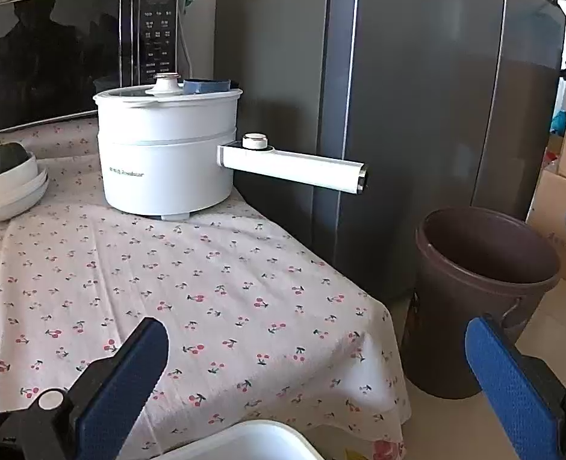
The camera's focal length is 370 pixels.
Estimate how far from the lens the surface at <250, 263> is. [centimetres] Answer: 43.9 centimetres
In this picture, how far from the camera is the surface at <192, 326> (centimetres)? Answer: 33.3 centimetres
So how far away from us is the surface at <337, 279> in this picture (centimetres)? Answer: 41.4 centimetres
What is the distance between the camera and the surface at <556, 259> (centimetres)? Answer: 48.3 centimetres
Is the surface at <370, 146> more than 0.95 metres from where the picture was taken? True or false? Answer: false
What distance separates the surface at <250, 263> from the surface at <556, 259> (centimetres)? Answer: 48.2 centimetres
